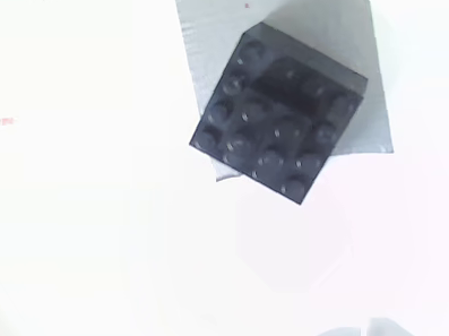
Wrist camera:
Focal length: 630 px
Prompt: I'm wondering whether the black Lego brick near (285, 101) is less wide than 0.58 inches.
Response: no

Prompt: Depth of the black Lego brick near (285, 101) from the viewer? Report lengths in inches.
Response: 5.6

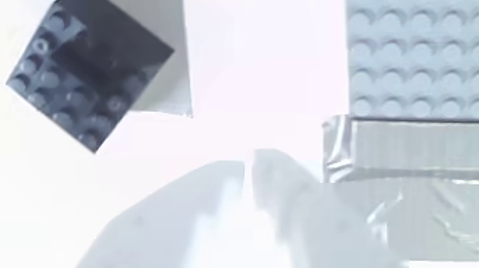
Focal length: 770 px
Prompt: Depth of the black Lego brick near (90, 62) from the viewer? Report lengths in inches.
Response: 7.9

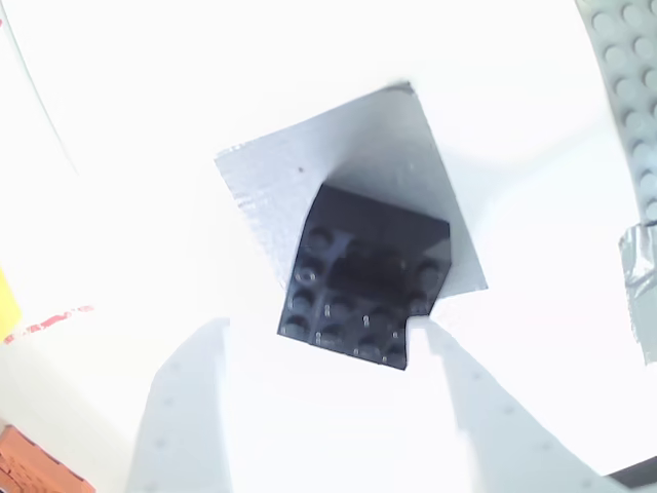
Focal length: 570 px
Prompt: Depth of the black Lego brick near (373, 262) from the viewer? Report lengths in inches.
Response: 4.7

